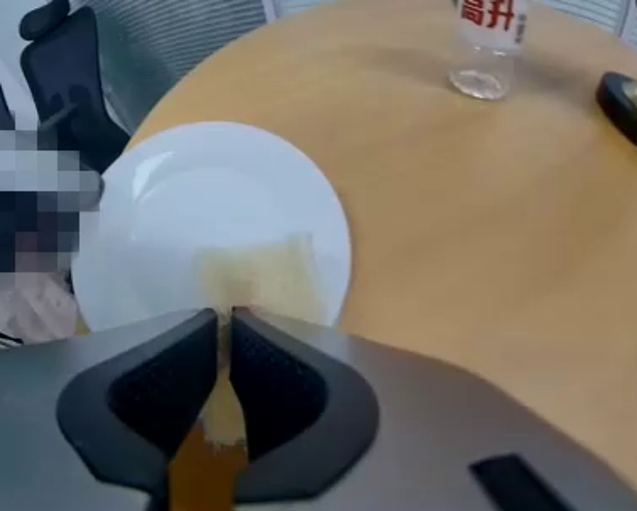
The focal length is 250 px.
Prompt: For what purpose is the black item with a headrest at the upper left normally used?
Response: Sitting

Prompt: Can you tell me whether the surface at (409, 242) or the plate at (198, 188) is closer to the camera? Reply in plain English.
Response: Between the surface at (409, 242) and the plate at (198, 188), the one closer to the camera is the plate at (198, 188).

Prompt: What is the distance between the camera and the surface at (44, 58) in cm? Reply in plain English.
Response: Seen from the camera, the surface at (44, 58) lies at a depth of 41.3cm.

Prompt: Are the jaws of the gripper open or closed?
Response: Nearly closed, gripping something

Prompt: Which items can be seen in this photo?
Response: Table, plate, clear bottle, office chair, gripper, yellowish item

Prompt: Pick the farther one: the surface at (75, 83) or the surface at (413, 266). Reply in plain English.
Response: Of the surface at (75, 83) and the surface at (413, 266), the more distant from the viewpoint is the surface at (75, 83).

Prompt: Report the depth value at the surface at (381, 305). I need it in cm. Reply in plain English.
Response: The surface at (381, 305) sits 14.1cm from the camera.

